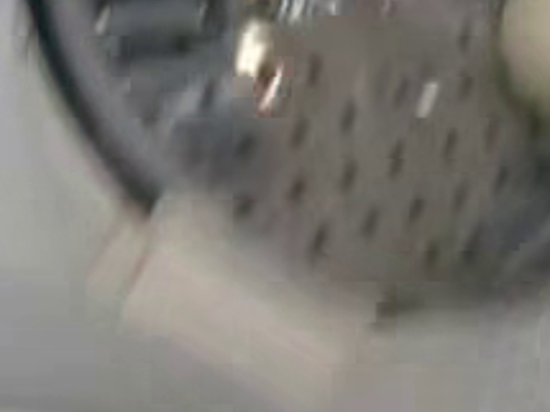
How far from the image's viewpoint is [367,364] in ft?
1.671

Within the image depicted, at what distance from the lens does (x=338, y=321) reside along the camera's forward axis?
29.3 centimetres

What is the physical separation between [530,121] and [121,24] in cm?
19.1

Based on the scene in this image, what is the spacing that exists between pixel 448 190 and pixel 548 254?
0.053 metres

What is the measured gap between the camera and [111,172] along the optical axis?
0.314m

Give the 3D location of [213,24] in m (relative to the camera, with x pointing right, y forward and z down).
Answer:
(-0.024, 0.349, -0.072)

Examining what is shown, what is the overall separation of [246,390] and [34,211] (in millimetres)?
153

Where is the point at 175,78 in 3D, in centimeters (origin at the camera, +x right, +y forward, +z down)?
(-3.9, 34.0, -5.0)

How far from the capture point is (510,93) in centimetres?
39.3

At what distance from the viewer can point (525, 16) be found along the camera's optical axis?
1.225ft

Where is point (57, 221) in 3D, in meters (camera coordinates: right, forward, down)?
(-0.115, 0.458, 0.009)

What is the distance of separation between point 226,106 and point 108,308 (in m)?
0.165

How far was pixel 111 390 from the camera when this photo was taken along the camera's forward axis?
0.455 m

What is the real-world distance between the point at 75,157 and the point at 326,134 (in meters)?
0.166

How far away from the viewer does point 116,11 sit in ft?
1.100

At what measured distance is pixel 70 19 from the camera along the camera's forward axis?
30.7cm

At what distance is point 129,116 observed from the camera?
30.6 cm
